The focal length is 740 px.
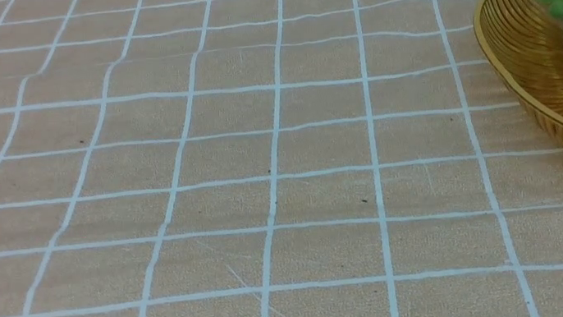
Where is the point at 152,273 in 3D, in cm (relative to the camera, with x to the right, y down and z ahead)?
(-5.3, 4.7, 30.5)

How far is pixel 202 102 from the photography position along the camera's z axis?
1.322ft

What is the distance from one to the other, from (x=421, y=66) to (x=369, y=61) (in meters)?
0.03

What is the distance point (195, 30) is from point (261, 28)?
1.64 inches

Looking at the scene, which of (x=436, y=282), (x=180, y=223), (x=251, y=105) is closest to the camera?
(x=436, y=282)

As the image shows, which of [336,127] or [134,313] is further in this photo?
[336,127]

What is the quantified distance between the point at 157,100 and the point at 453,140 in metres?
0.16

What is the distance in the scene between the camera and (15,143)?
396 millimetres

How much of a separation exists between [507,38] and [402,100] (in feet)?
0.20

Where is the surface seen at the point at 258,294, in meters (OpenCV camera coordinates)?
(-0.009, 0.053, 0.285)

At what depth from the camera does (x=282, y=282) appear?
28.8cm

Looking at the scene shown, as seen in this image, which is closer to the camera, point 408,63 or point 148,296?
point 148,296

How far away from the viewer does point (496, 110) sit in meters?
0.36

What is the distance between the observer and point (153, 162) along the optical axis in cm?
36.7

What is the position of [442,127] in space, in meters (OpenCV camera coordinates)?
(0.078, -0.015, 0.356)

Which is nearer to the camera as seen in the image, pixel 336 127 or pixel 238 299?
pixel 238 299

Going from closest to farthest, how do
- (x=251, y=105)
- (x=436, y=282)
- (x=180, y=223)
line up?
(x=436, y=282) < (x=180, y=223) < (x=251, y=105)

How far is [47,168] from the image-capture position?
0.38 meters

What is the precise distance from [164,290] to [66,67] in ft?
0.67

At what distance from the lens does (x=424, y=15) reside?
17.65 inches

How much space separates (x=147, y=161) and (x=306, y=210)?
0.09 metres

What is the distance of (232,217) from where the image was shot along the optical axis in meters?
0.33

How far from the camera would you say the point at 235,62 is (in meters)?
0.43
